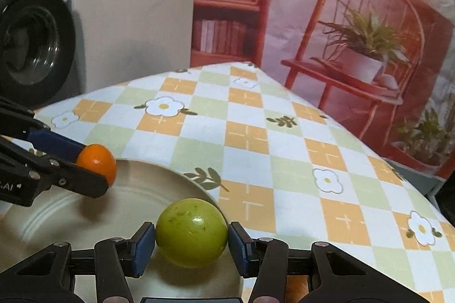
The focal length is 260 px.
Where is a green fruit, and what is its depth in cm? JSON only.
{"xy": [190, 229], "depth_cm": 13.4}
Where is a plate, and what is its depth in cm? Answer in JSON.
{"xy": [143, 189], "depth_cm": 22.6}
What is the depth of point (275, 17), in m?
0.589
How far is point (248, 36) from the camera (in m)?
0.642
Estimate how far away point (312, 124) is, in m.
0.357
